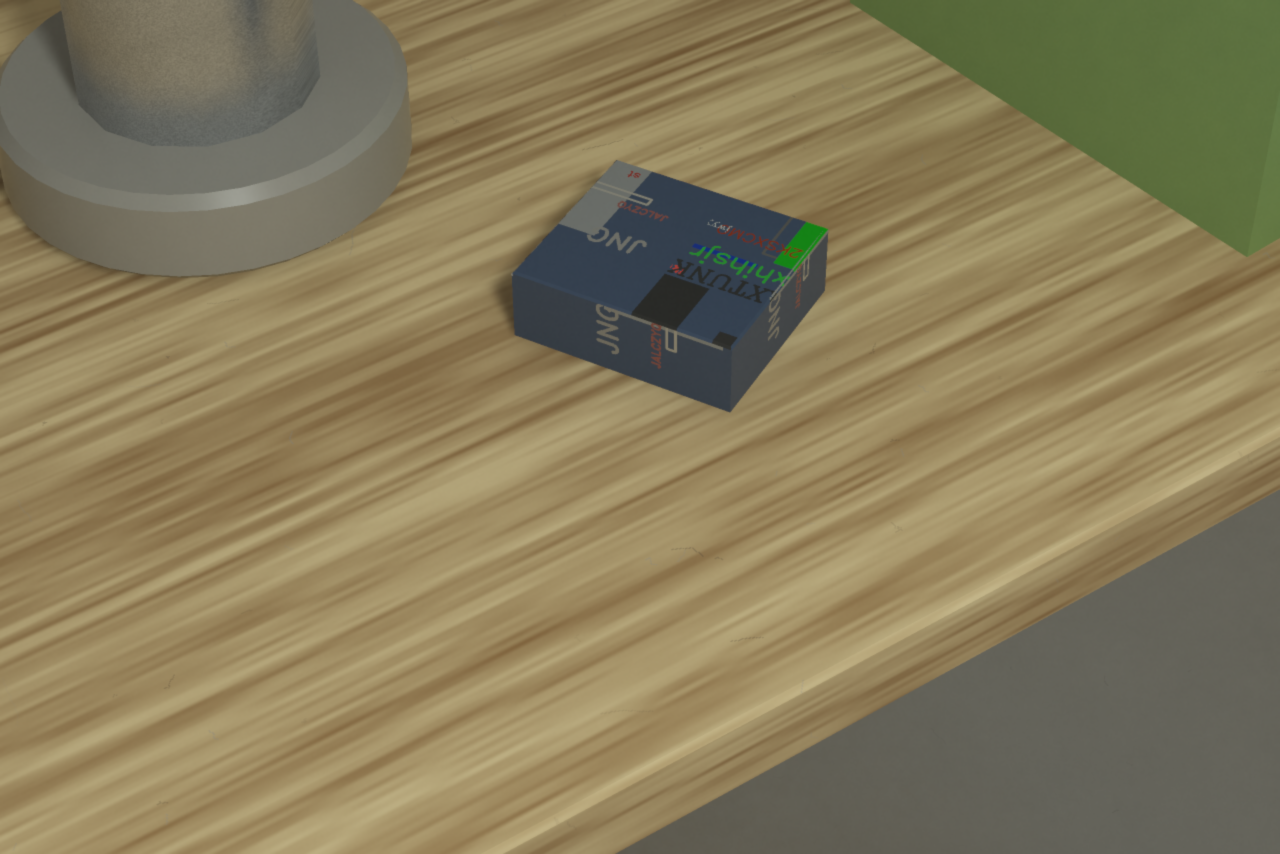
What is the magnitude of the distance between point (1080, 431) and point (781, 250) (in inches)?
4.41

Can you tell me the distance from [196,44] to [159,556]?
17.6cm

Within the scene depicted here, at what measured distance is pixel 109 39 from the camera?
2.774 feet

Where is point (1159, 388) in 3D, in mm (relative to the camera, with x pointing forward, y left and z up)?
(829, -166, 12)

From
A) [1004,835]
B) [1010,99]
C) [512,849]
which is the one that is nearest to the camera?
[512,849]

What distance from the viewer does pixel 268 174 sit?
2.810 feet

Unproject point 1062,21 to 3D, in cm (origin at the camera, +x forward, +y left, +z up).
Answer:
(90.1, -14.7, 14.1)

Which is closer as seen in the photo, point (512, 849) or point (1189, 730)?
point (512, 849)

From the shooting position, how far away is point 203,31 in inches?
33.04

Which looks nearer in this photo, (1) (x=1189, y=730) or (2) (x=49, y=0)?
(2) (x=49, y=0)

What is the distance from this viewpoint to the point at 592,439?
2.665ft

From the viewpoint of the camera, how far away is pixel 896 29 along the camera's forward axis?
0.978 meters

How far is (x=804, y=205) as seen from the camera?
2.953 feet

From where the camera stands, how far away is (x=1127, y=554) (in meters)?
0.801

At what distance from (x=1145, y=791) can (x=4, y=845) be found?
3.800 ft

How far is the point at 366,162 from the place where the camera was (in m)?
0.876

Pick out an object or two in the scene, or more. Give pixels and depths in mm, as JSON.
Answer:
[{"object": "box", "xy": [670, 284], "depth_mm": 825}]

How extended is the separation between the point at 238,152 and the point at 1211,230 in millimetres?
331
